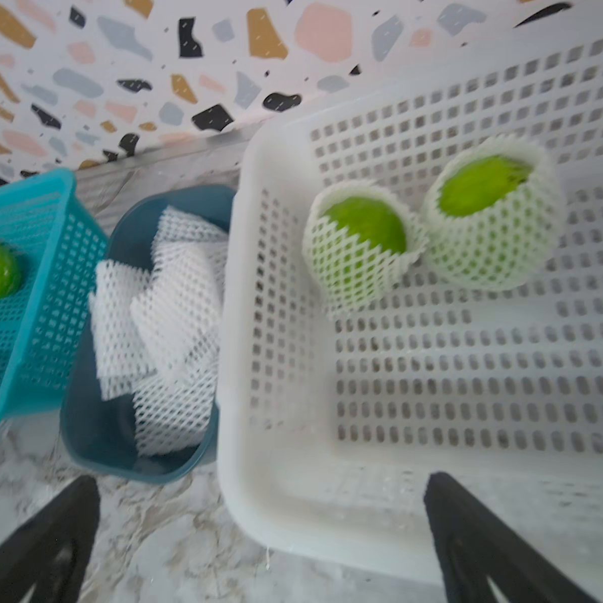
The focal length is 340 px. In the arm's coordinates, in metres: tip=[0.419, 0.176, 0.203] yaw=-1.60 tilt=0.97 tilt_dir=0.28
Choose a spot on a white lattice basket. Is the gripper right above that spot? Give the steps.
White lattice basket: pixel (247, 443)
Going straight down, the gripper lands at: (349, 481)
Error right in the image: about -0.049 m
Error up in the image: about 0.018 m
Image right, in the arm's axes = (cos(yaw), sin(yaw)) = (cos(-1.60), sin(-1.60)) = (-0.029, -1.000)
Image up, in the arm's axes = (-sin(yaw), cos(yaw)) = (1.000, -0.029)
Move = error right * image right + error up * image up = -0.049 * (-0.029, -1.000) + 0.018 * (1.000, -0.029) = (0.019, 0.048) m
New position = tip + move = (0.419, 0.176) + (0.019, 0.048) = (0.438, 0.224) m
Distance to move = sqrt(0.019^2 + 0.048^2) = 0.052 m
Lined up (within 0.02 m)? 0.052 >= 0.02, so no
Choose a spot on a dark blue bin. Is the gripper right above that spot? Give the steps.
Dark blue bin: pixel (96, 438)
Going straight down, the gripper lands at: (349, 481)
Error right in the image: about -0.227 m
Error up in the image: about 0.027 m
Image right, in the arm's axes = (cos(yaw), sin(yaw)) = (cos(-1.60), sin(-1.60)) = (-0.029, -1.000)
Image up, in the arm's axes = (-sin(yaw), cos(yaw)) = (1.000, -0.029)
Move = error right * image right + error up * image up = -0.227 * (-0.029, -1.000) + 0.027 * (1.000, -0.029) = (0.034, 0.226) m
New position = tip + move = (0.419, 0.176) + (0.034, 0.226) = (0.453, 0.402) m
Distance to move = sqrt(0.034^2 + 0.226^2) = 0.229 m
Lined up (within 0.02 m)? 0.229 >= 0.02, so no
